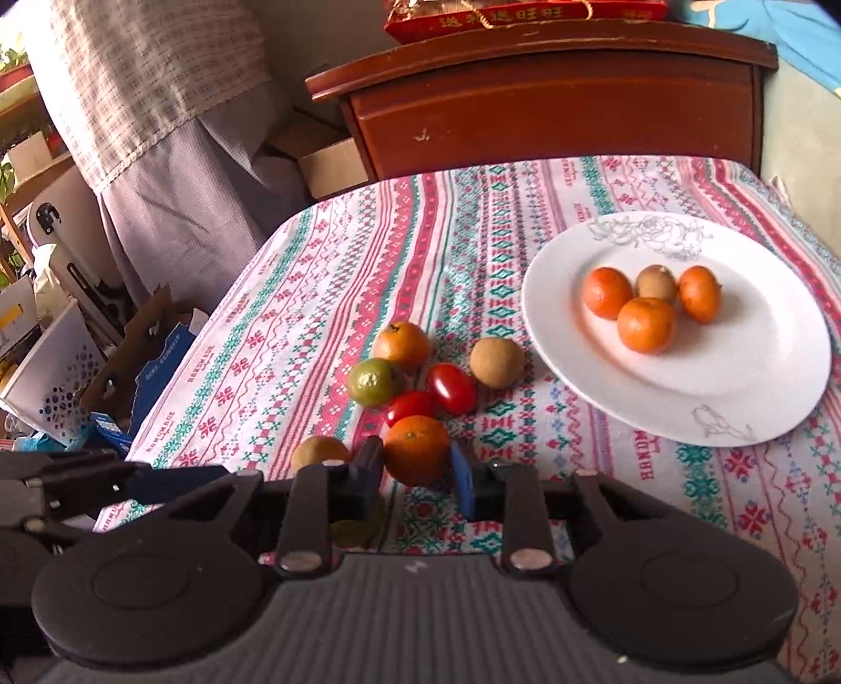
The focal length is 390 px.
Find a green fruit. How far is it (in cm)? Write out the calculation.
Location: (375, 381)
Edge pixels: (351, 396), (398, 367)
Span in pixels = sqrt((398 - 351)^2 + (396 - 367)^2) = 55 px
True span ≈ 3.1 cm
Distance from the camera = focal length * true span / span in pixels = 390 * 3.1 / 55 = 22.0 cm
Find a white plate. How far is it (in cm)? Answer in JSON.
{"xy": [737, 381], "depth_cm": 15.6}
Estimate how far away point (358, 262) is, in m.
0.35
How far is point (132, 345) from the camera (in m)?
0.49
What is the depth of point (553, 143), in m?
0.34
